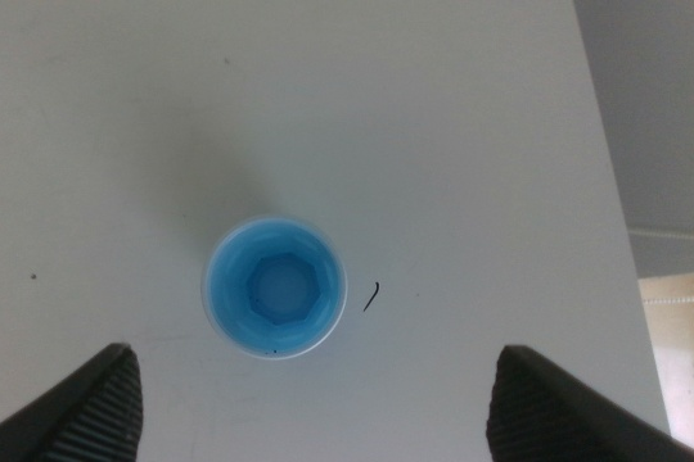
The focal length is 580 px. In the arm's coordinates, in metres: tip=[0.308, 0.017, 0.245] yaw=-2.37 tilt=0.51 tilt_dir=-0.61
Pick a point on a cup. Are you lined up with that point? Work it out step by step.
Cup: at (273, 286)
Going straight down, the gripper lands at: (338, 340)
Gap right in the picture ≈ -0.041 m
Gap up in the picture ≈ 0.033 m
Picture right, in the arm's axes = (cos(yaw), sin(yaw)) = (cos(-2.37), sin(-2.37)) = (-0.717, -0.697)
Picture up, in the arm's axes = (-sin(yaw), cos(yaw)) = (0.697, -0.717)
Move = gap right × picture right + gap up × picture up = -0.041 × (-0.717, -0.697) + 0.033 × (0.697, -0.717) = (0.052, 0.005) m
Target = tip + move = (0.308, 0.017) + (0.052, 0.005) = (0.360, 0.022) m
Length of the move = √(0.052² + 0.005²) = 0.052 m
Lined up (within 0.02 m)? 0.052 ≥ 0.02, so no
